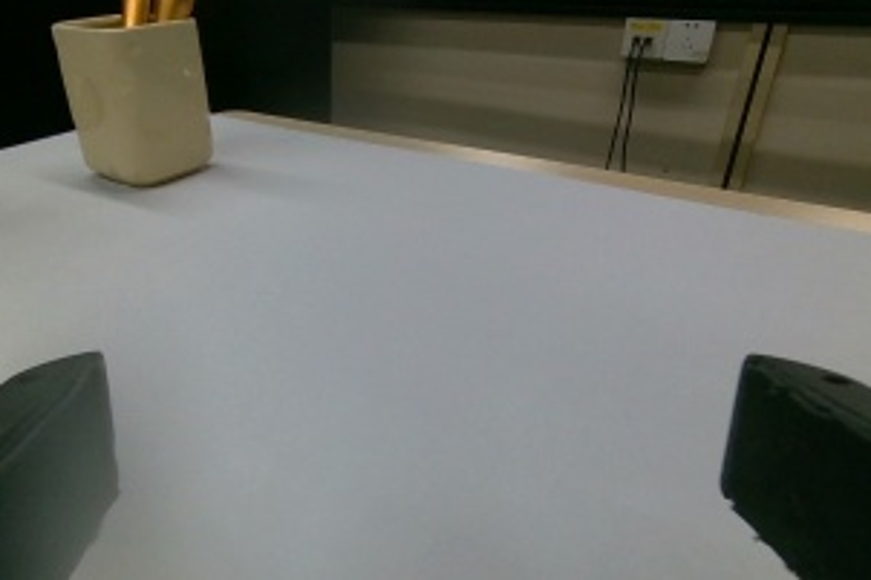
> Which way in the image should the wall socket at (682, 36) be dragged so it ends up nearer the cup, right or left?
[A] left
[B] right
A
> Approaching the wall socket to sweep it over to the cup: come at it from the left or right, in camera terms?
[A] left
[B] right
B
> If the cup and the wall socket were lined up directly in front of the lens without changing how far each is from it, which would stay fully visible, the wall socket or the cup?
[A] the wall socket
[B] the cup
B
> If the camera fired its flash, would the cup catch more of that light than the wall socket?
[A] yes
[B] no
A
